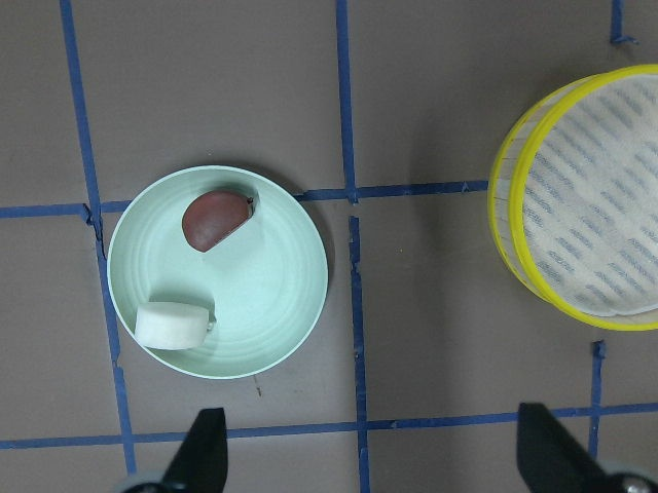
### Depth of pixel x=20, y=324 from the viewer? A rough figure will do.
The camera is 47 centimeters from pixel x=20, y=324.

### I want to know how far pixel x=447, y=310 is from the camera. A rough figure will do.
Depth: 47 centimeters.

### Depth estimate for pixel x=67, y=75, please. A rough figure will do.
It's 43 centimeters away.

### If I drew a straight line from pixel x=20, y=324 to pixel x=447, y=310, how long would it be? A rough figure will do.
Roughly 42 centimeters in a straight line.

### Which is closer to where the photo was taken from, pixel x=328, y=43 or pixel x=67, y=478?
It looks like pixel x=328, y=43 is nearer.

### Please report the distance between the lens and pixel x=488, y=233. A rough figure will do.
Depth: 46 centimeters.

